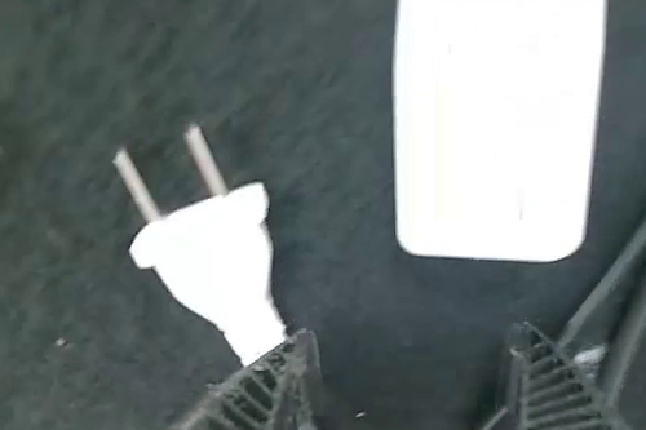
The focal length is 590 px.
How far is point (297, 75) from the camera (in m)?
0.11
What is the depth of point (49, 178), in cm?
10.9
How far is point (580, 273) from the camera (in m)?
0.13
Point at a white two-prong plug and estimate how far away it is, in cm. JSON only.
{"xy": [208, 249], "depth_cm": 11.5}
